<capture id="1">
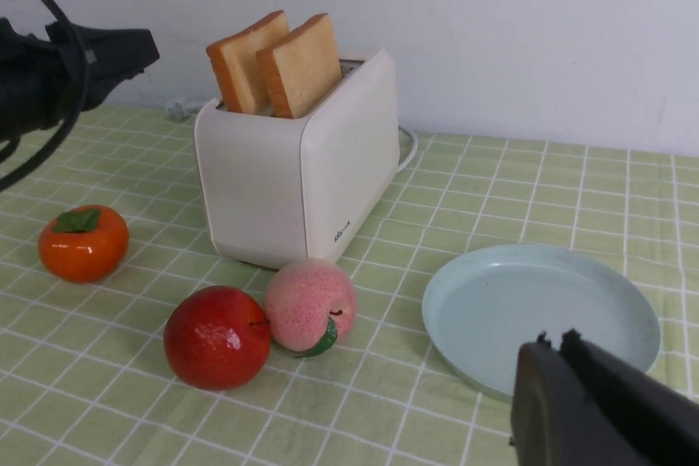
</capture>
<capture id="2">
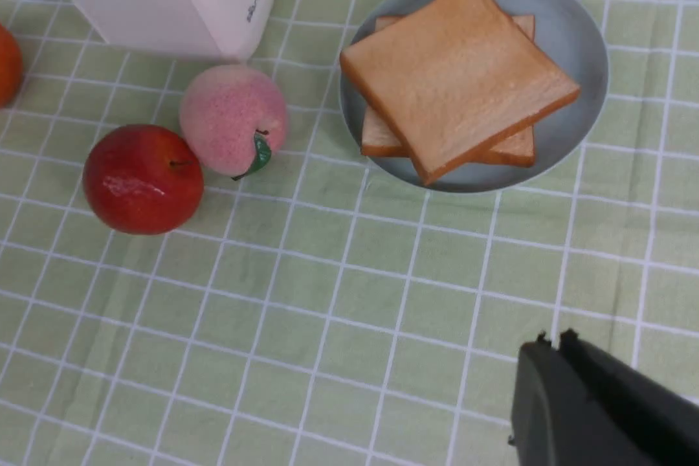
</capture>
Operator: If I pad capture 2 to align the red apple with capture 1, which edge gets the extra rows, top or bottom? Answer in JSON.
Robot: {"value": "top"}
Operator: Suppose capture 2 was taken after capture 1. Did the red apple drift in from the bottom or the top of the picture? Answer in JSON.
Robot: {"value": "the bottom"}
